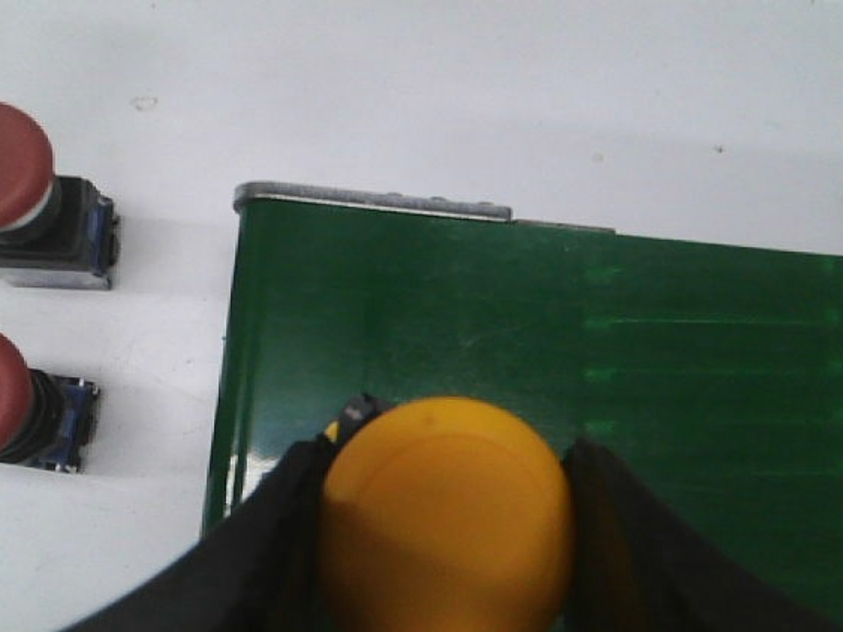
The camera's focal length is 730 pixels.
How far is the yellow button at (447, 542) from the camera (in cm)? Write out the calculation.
True span ≈ 3.9 cm
Edges: (319, 542), (572, 542)
Span in pixels = 572 − 319 = 253 px
Depth = focal length × true span / span in pixels = 730 × 3.9 / 253 = 11.3 cm
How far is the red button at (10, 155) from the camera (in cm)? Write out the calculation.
True span ≈ 3.3 cm
Edges: (10, 107), (10, 225)
Span in pixels = 225 − 107 = 118 px
Depth = focal length × true span / span in pixels = 730 × 3.3 / 118 = 20.4 cm
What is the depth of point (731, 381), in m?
0.217
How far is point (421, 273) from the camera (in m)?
0.210
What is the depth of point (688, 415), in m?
0.213
